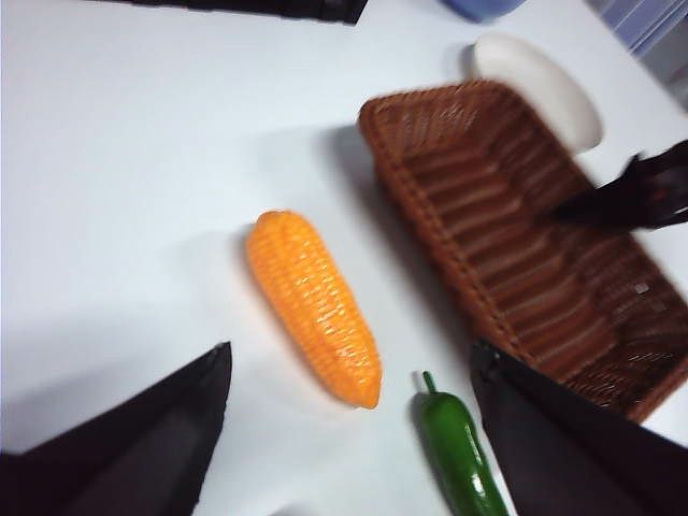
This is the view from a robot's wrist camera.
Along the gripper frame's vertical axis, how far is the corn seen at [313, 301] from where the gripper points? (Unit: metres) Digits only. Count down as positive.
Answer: 0.053
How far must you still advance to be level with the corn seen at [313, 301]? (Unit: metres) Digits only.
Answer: 0.154
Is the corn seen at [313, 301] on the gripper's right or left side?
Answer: left
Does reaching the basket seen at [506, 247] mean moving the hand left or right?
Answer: right
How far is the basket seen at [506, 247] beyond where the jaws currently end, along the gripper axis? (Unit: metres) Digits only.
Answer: 0.307
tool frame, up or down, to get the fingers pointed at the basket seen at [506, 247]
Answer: down
